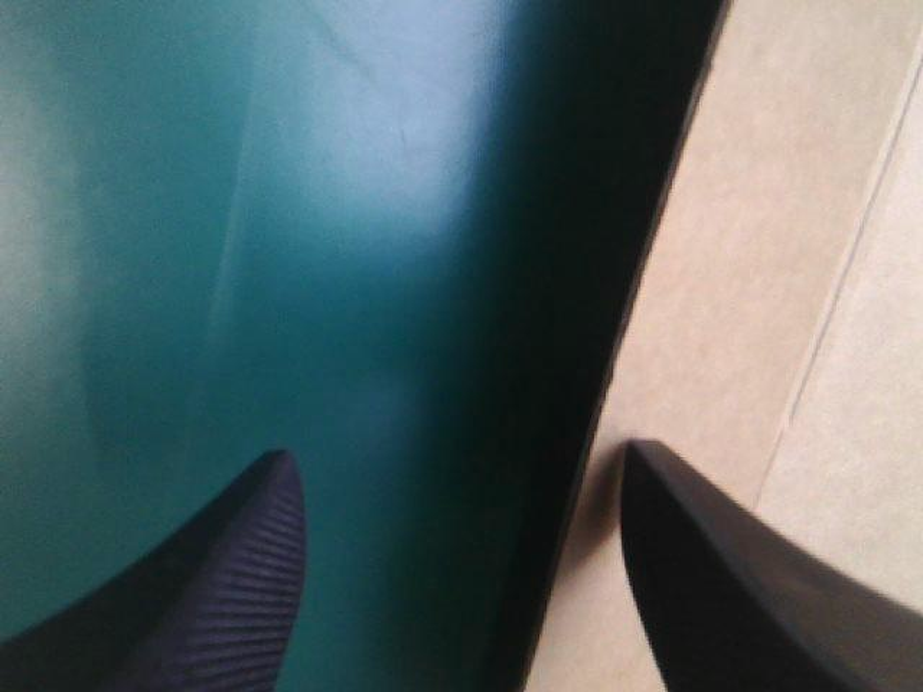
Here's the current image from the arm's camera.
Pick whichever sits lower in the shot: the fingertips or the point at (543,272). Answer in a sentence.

In the shot, the fingertips appear lower than the point at (543,272).

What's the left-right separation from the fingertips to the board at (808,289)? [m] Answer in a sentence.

The off-center distance of the board at (808,289) from the gripper centerline is 0.069 m right.

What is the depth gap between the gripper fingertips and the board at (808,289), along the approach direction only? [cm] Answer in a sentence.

In the gripper's forward direction, the gap from the tips to the board at (808,289) measures 3.3 cm.

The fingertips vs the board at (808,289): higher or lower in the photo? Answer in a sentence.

In the photo, the fingertips appear lower than the board at (808,289).

